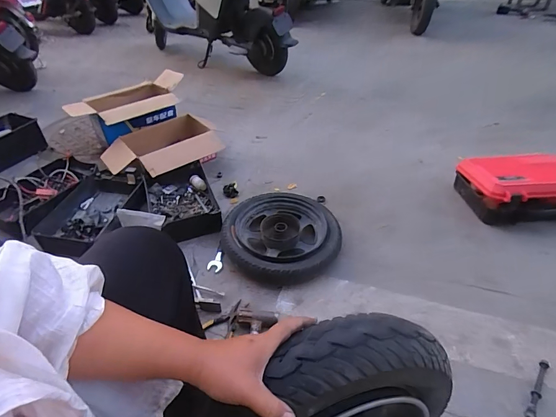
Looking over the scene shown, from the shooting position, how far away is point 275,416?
1.180 ft

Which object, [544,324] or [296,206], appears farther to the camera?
[296,206]

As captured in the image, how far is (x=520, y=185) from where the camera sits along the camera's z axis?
1113 millimetres

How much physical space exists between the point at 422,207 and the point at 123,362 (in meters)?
1.11

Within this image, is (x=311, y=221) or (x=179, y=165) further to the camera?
(x=179, y=165)

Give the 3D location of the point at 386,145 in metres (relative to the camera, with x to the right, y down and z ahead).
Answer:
(0.465, -0.272, 1.551)

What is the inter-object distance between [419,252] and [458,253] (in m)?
0.11

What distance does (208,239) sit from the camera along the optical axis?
3.706ft

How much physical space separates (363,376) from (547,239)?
39.49 inches

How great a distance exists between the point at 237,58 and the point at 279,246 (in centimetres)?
173.4

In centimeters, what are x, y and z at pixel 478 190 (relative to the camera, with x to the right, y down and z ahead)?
(65.6, -5.8, 118.9)

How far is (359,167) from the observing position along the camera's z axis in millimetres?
1450

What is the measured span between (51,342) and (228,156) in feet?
4.15

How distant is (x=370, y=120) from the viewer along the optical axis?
1.75 metres

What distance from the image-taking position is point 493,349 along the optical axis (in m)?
0.83

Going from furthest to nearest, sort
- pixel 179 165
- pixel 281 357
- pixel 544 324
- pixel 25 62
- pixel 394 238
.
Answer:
pixel 25 62, pixel 179 165, pixel 394 238, pixel 544 324, pixel 281 357

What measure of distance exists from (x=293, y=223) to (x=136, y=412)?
724 millimetres

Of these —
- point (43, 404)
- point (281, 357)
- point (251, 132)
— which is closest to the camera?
point (43, 404)

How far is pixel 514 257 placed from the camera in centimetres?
104.4

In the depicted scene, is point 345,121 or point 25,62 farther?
point 25,62

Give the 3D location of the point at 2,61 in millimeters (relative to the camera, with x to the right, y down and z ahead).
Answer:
(-1632, -874, 2057)

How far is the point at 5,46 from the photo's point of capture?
2009 mm

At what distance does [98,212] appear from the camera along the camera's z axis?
3.935ft
